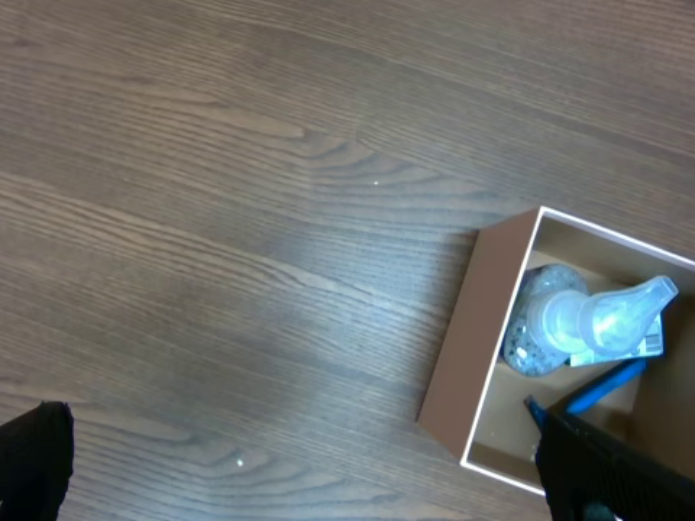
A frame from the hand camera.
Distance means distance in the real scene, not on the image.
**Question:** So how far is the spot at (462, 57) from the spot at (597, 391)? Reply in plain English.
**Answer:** Roughly 12.8 inches in a straight line.

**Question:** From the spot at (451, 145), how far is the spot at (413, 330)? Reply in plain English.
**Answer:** The distance is about 6.9 inches.

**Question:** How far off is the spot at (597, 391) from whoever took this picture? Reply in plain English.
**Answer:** About 16.6 inches from the camera.

